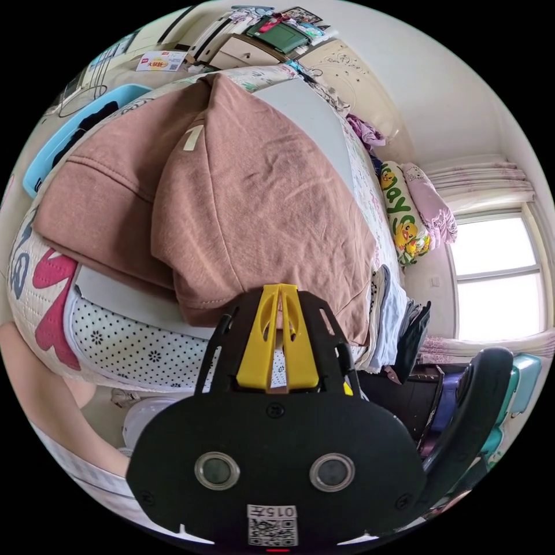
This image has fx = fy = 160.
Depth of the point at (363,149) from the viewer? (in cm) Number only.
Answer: 112.2
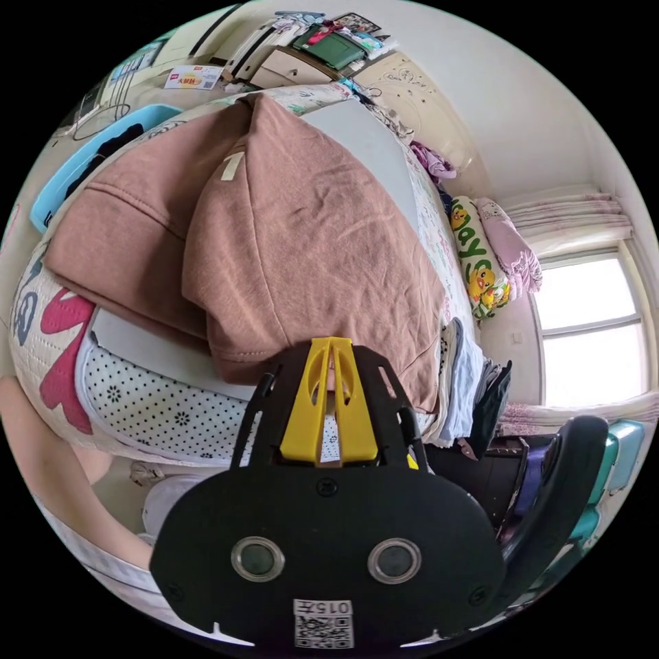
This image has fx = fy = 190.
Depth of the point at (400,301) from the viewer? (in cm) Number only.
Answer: 28.1
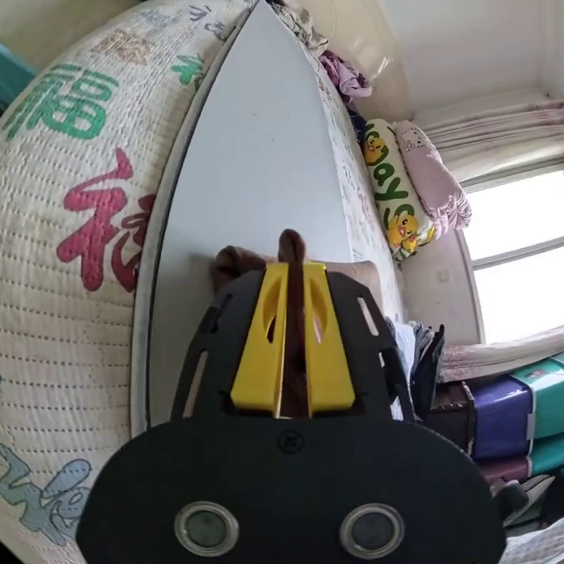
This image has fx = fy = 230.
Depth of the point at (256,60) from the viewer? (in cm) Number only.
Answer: 35.9
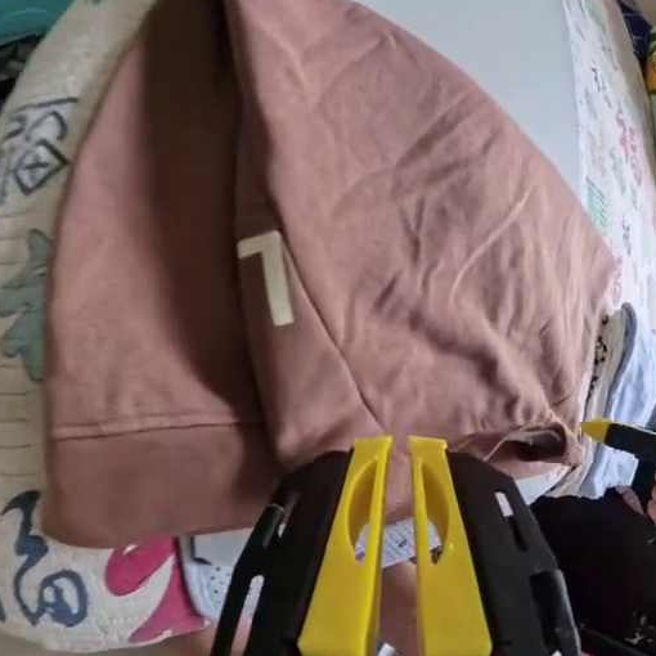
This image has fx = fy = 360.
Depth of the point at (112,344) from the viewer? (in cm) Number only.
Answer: 15.9
